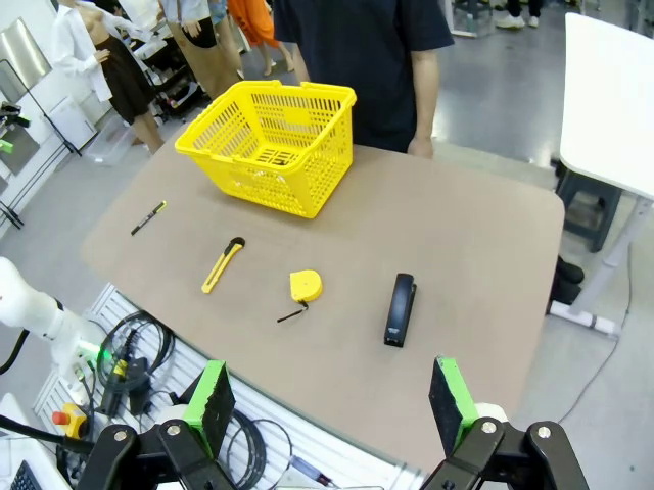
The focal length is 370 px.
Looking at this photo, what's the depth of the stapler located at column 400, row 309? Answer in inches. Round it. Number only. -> 23
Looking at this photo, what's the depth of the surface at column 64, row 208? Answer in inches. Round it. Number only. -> 110
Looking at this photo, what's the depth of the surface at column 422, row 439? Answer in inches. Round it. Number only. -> 20
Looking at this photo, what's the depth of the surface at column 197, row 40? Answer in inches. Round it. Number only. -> 72
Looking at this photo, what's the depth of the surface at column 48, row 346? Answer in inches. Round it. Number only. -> 77
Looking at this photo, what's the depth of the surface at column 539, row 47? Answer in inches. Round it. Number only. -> 101
